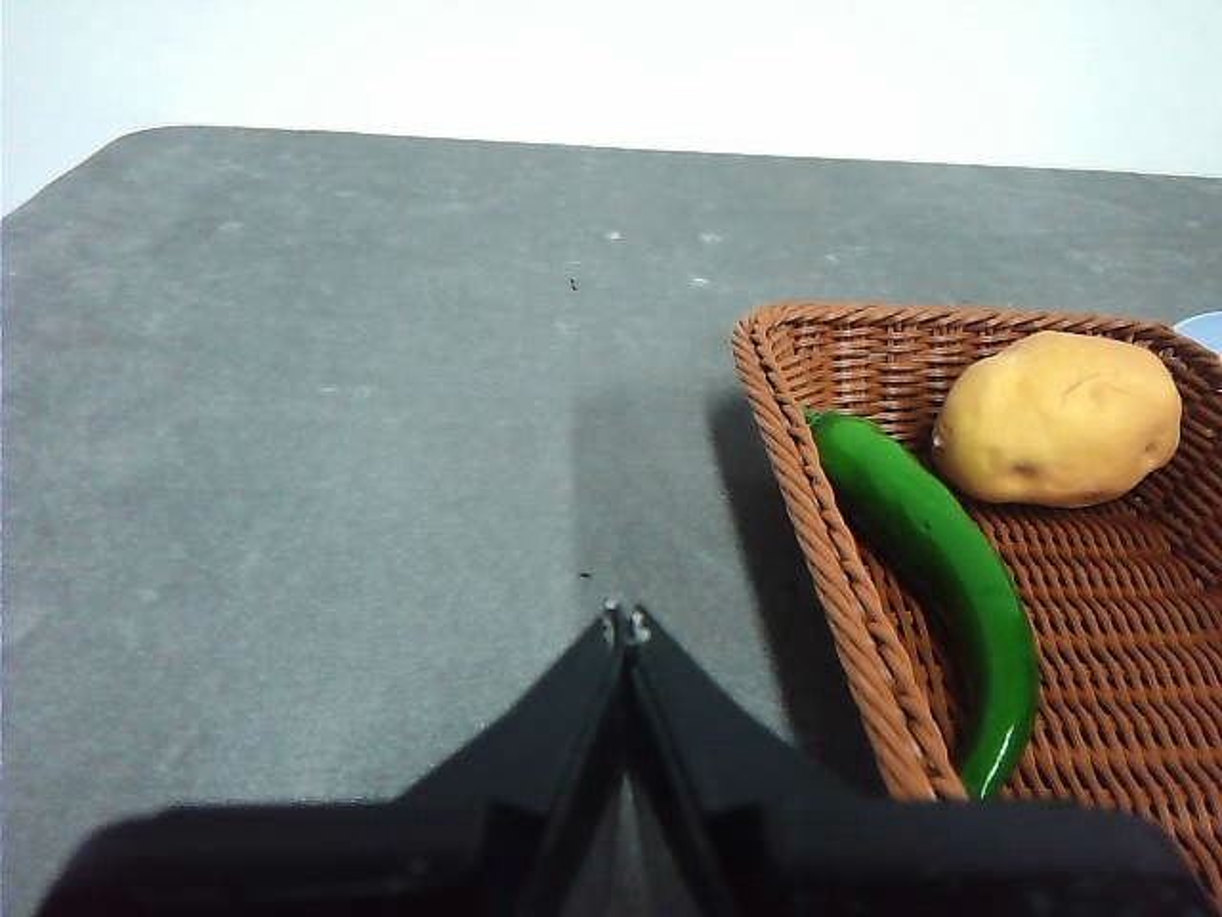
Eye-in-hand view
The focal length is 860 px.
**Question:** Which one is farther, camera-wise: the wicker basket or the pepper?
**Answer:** the pepper

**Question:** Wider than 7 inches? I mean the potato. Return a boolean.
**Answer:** false

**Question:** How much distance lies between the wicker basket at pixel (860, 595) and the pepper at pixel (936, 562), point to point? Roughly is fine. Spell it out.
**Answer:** three inches

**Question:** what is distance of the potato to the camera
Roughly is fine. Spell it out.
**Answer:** twelve inches

